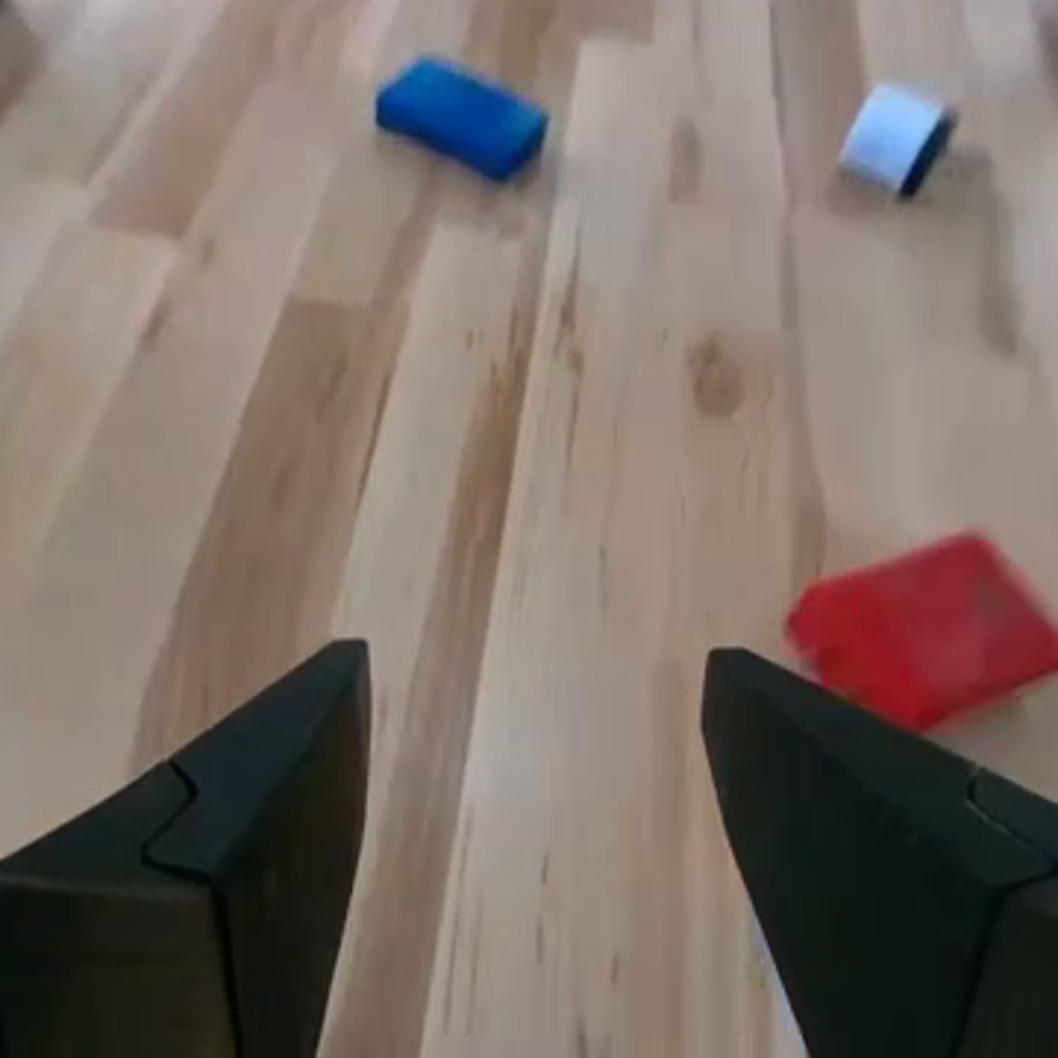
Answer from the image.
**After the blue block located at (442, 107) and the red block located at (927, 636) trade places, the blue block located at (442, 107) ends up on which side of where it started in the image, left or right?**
right

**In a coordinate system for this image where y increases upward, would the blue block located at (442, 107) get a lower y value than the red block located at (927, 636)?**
no

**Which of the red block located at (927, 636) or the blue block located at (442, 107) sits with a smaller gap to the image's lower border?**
the red block

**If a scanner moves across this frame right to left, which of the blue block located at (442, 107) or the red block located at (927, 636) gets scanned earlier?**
the red block

